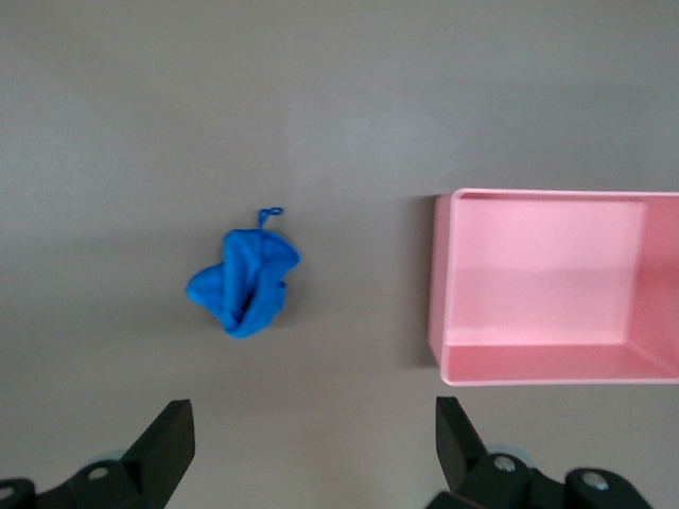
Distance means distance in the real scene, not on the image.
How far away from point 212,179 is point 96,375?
13.09 inches

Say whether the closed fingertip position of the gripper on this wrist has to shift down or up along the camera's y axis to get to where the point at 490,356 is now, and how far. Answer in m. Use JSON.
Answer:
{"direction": "down", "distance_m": 0.080}

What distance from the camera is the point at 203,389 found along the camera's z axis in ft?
1.959

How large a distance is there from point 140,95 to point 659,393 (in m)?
0.862

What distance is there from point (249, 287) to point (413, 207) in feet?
0.794

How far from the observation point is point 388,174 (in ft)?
1.806

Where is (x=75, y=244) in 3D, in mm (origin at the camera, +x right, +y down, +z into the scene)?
(-360, -16, 551)

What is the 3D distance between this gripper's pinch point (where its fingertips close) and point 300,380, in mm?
456

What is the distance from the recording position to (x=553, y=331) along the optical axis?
601mm

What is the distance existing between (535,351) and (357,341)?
25.6 cm

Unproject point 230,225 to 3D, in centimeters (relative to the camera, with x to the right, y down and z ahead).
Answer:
(-15.1, -4.2, 55.6)

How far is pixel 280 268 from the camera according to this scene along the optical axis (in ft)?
1.768

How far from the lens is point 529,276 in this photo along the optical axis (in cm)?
58.2

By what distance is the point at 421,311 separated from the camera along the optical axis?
587 mm

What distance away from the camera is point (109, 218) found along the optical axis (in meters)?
0.547

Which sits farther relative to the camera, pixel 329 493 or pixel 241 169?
pixel 329 493

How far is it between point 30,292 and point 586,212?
77.9cm

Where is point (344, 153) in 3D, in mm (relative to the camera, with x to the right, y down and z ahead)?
(3, -136, 543)

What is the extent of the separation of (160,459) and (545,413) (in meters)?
0.648

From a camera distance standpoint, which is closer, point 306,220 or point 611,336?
point 306,220

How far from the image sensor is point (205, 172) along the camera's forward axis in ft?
1.776

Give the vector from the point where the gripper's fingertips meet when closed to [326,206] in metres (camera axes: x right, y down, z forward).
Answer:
(-0.011, -0.127, 0.392)

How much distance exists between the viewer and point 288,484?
631 mm

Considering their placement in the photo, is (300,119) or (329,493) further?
(329,493)

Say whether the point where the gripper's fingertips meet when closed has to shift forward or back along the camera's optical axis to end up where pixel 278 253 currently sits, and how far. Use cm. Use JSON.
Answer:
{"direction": "forward", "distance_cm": 38.5}
